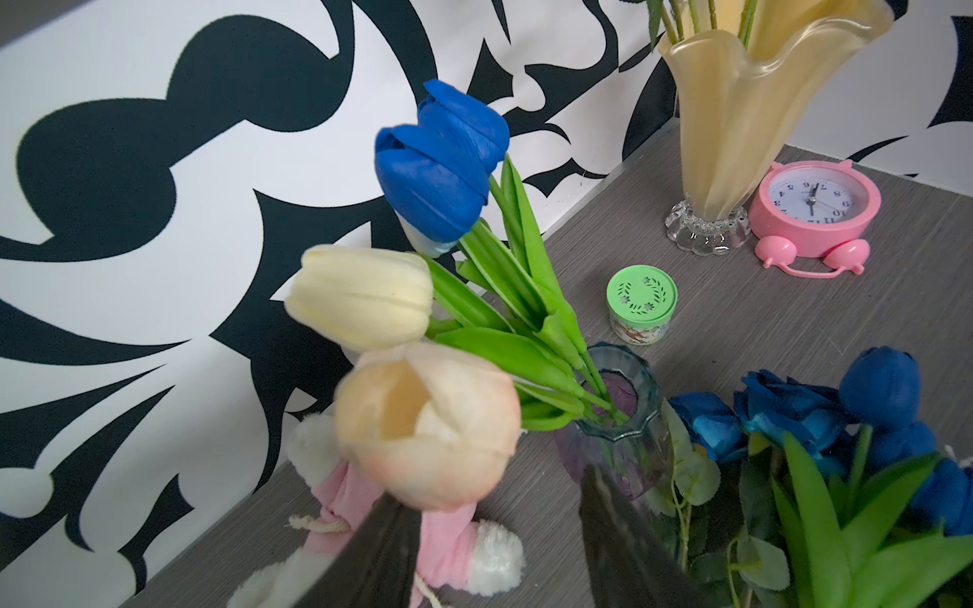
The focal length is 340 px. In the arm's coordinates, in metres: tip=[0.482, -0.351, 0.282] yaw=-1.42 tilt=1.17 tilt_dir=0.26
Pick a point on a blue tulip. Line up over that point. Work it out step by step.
Blue tulip: pixel (454, 112)
Going straight down, the gripper lands at: (496, 484)
Error right in the image ≈ -0.004 m
Error up in the image ≈ 0.120 m
Image right, in the arm's axes = (cos(yaw), sin(yaw)) = (cos(-1.42), sin(-1.42)) = (0.150, -0.989)
Image up, in the arm's axes = (-sin(yaw), cos(yaw)) = (0.989, 0.150)
Move = error right × image right + error up × image up = -0.004 × (0.150, -0.989) + 0.120 × (0.989, 0.150) = (0.118, 0.022) m
Target = tip + move = (0.482, -0.351) + (0.118, 0.022) = (0.600, -0.329) m
Distance to move = √(0.118² + 0.022²) = 0.120 m
Lined up already (within 0.02 m)? 0.120 ≥ 0.02, so no
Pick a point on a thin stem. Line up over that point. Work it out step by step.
Thin stem: pixel (866, 429)
Going straight down, the gripper lands at: (496, 484)
Error right in the image ≈ 0.192 m
Error up in the image ≈ 0.049 m
Image right, in the arm's axes = (cos(yaw), sin(yaw)) = (cos(-1.42), sin(-1.42)) = (0.150, -0.989)
Image up, in the arm's axes = (-sin(yaw), cos(yaw)) = (0.989, 0.150)
Move = error right × image right + error up × image up = 0.192 × (0.150, -0.989) + 0.049 × (0.989, 0.150) = (0.077, -0.183) m
Target = tip + move = (0.482, -0.351) + (0.077, -0.183) = (0.559, -0.534) m
Distance to move = √(0.077² + (-0.183)²) = 0.199 m
Lined up already (within 0.02 m)? 0.199 ≥ 0.02, so no
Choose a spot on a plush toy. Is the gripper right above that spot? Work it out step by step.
Plush toy: pixel (471, 554)
Going straight down, the gripper lands at: (496, 484)
Error right in the image ≈ -0.080 m
Error up in the image ≈ 0.000 m
Image right, in the arm's axes = (cos(yaw), sin(yaw)) = (cos(-1.42), sin(-1.42)) = (0.150, -0.989)
Image up, in the arm's axes = (-sin(yaw), cos(yaw)) = (0.989, 0.150)
Move = error right × image right + error up × image up = -0.080 × (0.150, -0.989) + 0.000 × (0.989, 0.150) = (-0.012, 0.079) m
Target = tip + move = (0.482, -0.351) + (-0.012, 0.079) = (0.470, -0.272) m
Distance to move = √((-0.012)² + 0.079²) = 0.080 m
Lined up (within 0.02 m)? 0.080 ≥ 0.02, so no
